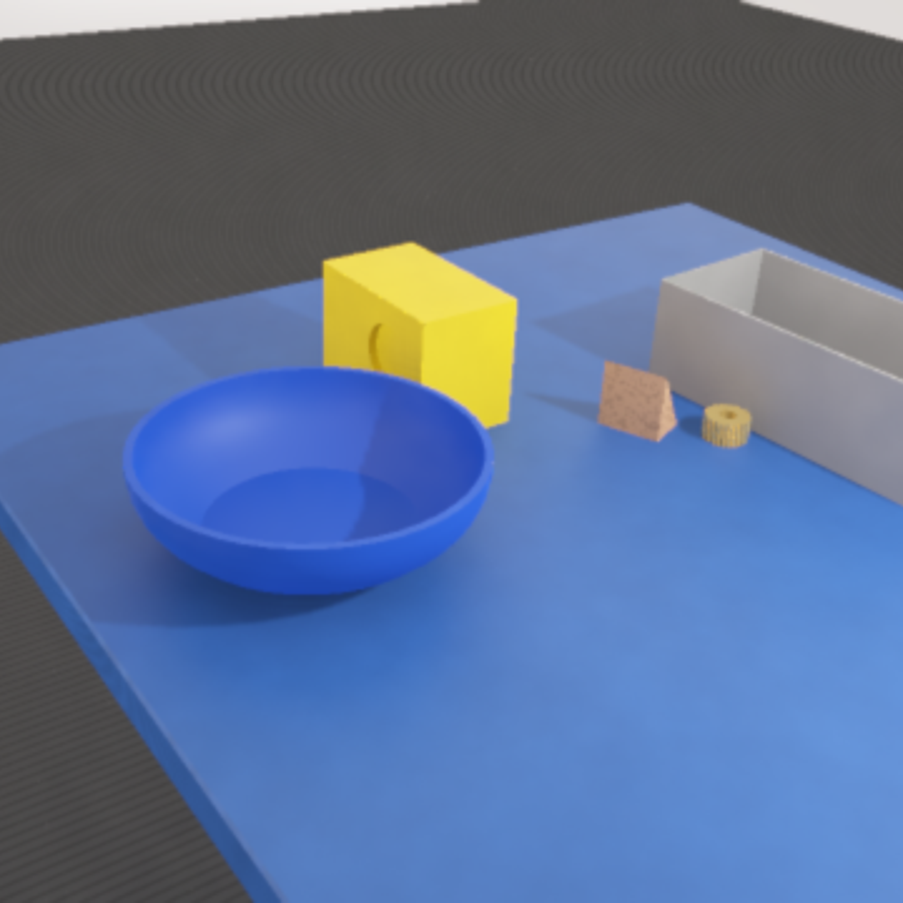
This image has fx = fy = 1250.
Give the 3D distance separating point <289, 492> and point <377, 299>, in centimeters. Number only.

14.9

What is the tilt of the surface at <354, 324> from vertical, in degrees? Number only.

0

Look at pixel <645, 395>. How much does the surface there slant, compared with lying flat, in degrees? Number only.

90

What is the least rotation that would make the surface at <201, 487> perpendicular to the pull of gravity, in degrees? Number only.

35

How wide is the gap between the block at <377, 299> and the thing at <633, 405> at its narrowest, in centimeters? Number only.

6.4

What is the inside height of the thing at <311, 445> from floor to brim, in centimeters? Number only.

5.3

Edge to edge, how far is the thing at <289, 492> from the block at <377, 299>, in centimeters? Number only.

1.9

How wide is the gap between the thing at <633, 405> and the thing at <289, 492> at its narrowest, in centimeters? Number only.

13.8

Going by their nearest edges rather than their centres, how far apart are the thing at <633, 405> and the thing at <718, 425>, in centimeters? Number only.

1.9

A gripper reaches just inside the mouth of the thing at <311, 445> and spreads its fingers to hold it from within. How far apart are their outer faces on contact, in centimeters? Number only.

19.9

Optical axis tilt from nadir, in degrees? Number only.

60

